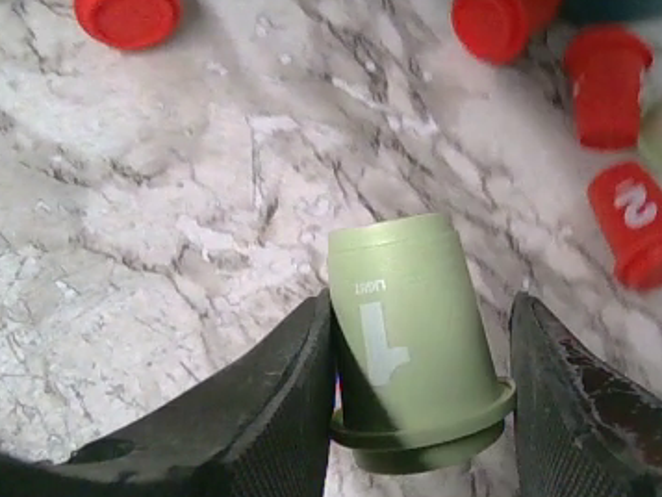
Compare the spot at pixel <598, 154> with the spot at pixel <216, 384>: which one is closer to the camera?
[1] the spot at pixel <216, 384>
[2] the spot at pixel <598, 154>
1
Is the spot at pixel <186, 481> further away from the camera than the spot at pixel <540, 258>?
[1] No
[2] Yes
1
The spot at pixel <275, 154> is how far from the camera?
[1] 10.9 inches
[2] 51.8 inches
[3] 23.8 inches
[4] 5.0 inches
1
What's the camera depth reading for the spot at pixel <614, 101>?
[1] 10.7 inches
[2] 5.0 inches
1
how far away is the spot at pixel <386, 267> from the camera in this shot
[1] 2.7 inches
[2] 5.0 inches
2
